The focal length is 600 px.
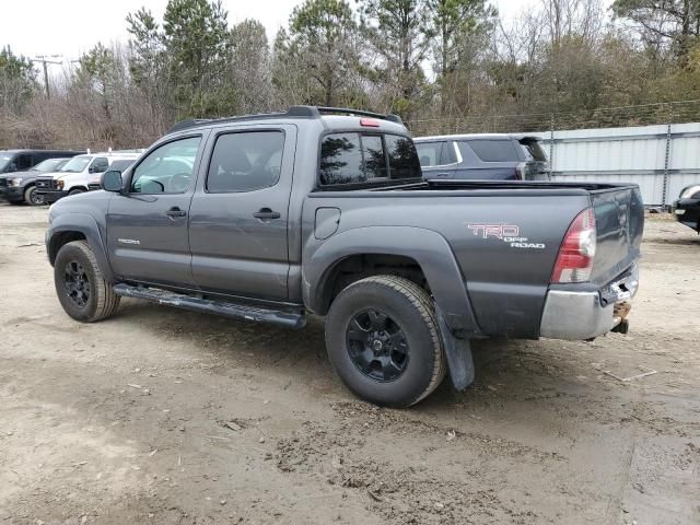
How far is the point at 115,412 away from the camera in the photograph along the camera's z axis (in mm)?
3986

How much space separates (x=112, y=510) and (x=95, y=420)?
1.10 m

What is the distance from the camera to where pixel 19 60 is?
47188 millimetres

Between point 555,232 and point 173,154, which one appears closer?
point 555,232

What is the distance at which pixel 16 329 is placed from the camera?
5.95 m

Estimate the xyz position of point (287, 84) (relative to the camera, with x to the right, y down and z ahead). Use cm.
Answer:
(-295, -832, 2830)

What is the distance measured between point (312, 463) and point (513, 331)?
136cm

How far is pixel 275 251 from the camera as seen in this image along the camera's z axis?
438 cm

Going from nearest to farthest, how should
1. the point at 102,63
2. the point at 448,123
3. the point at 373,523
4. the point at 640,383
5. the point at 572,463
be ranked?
the point at 373,523
the point at 572,463
the point at 640,383
the point at 448,123
the point at 102,63

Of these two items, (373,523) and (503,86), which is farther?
(503,86)

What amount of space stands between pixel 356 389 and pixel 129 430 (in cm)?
146

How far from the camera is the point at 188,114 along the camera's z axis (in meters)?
31.1

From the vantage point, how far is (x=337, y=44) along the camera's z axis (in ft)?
87.8

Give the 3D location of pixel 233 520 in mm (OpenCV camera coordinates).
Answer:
(-545, 1205, 2826)

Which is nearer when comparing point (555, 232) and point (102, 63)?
point (555, 232)

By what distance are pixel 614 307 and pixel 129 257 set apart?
13.3ft

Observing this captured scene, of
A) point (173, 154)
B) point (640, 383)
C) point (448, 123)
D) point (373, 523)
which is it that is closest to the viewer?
point (373, 523)

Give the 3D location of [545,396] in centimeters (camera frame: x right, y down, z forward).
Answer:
(137, 94, 423)

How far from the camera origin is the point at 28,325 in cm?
609

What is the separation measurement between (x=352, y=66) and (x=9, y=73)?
33.1 m

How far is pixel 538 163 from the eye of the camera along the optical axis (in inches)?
429

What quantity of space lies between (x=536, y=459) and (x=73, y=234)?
5049 mm

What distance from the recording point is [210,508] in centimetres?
292
